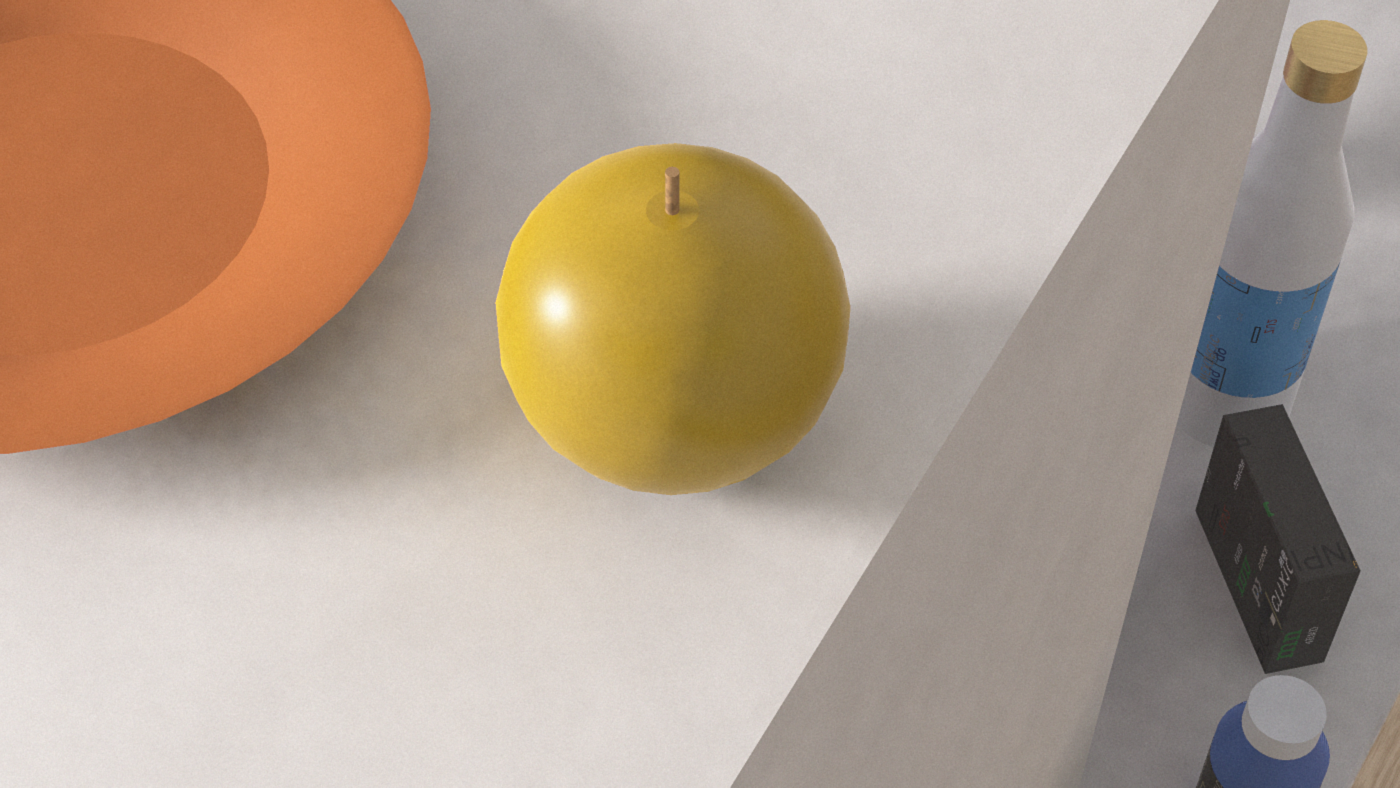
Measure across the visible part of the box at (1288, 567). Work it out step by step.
Actual span ≈ 11.3 cm
Endpoints: (1224, 415), (1326, 655)
Span in pixels = √((1326 − 1224)² + (655 − 415)²) = 261 px
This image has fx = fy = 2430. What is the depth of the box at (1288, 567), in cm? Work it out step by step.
Distance = focal length × actual span ÷ span in pixels = 2430 × 11.3 ÷ 261 = 105.2 cm
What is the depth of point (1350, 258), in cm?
120.4
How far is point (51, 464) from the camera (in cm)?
48.1
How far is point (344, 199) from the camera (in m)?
0.506
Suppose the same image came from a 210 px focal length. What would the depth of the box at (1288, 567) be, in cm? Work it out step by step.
Distance = focal length × actual span ÷ span in pixels = 210 × 11.3 ÷ 261 = 9.1 cm
